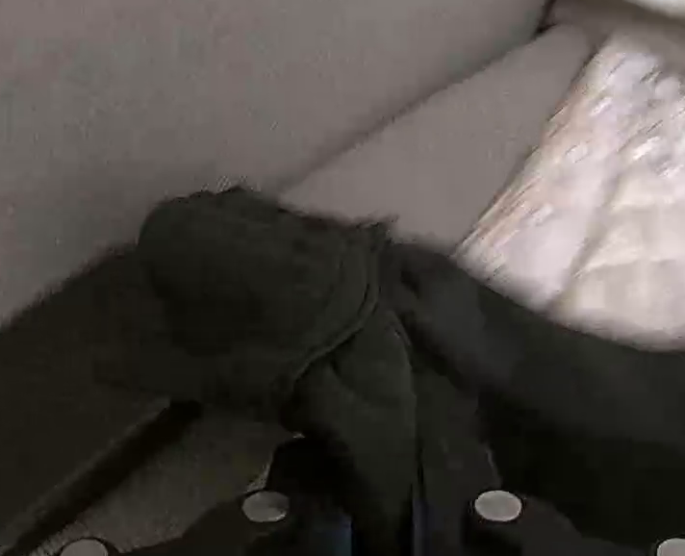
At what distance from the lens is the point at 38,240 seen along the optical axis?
0.157 meters

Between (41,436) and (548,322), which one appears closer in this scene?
(41,436)

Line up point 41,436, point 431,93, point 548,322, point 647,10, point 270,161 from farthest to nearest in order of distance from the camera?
point 647,10 > point 431,93 > point 270,161 > point 548,322 > point 41,436

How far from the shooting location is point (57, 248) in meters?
0.164

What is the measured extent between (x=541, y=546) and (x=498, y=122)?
8.66 inches

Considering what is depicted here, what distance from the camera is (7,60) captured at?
0.398 ft

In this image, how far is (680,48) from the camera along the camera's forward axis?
32.1 centimetres

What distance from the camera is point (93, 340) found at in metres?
0.157

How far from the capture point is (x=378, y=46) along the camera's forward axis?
0.232 meters

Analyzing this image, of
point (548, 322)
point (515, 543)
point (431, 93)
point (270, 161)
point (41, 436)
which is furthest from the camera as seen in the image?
point (431, 93)

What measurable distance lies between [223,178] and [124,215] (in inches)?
1.62

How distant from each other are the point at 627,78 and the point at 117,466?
0.323 meters

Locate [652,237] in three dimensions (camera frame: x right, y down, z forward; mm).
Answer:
(124, -15, 213)

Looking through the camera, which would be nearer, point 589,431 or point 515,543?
point 515,543

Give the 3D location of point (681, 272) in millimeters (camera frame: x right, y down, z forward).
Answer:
(132, 0, 203)

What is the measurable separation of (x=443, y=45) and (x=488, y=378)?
190mm

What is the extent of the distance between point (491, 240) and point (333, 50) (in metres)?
0.093

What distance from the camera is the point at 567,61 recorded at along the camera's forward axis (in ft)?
1.030

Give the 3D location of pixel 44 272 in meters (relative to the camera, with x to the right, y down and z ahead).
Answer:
(-0.091, 0.000, 0.164)

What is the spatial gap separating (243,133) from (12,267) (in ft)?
0.303

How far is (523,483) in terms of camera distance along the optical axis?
138 mm

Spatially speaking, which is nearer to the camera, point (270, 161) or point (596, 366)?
point (596, 366)

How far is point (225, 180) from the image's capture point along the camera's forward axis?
0.206 meters
